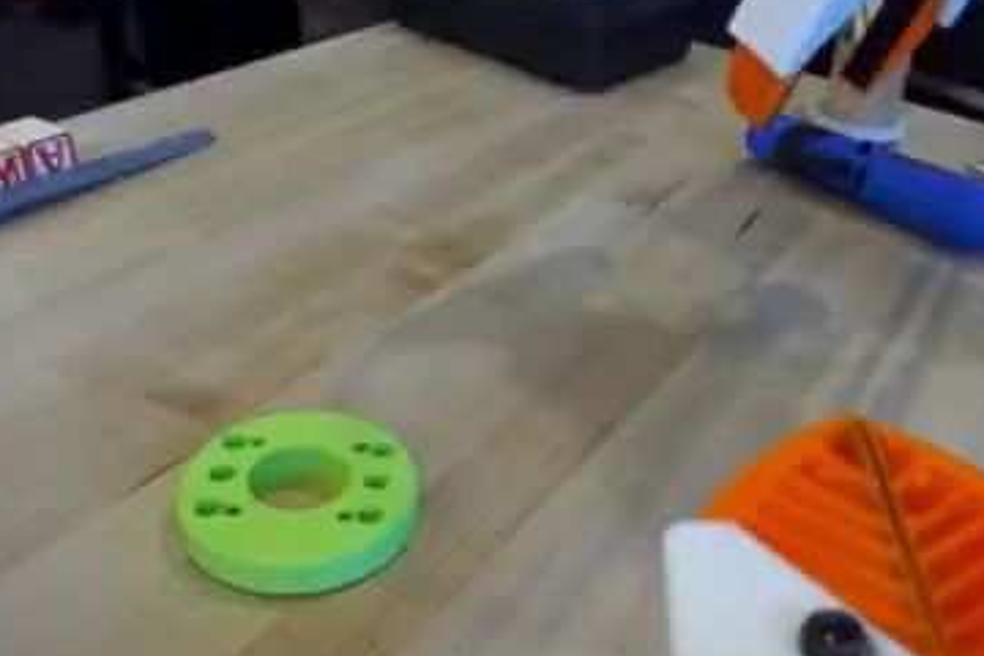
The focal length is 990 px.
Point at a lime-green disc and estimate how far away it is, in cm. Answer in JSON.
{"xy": [302, 482], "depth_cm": 40.2}
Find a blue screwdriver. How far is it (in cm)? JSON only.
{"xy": [933, 200], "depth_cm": 65.5}
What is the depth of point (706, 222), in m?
0.656
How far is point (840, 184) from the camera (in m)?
0.701
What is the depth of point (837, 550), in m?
0.138
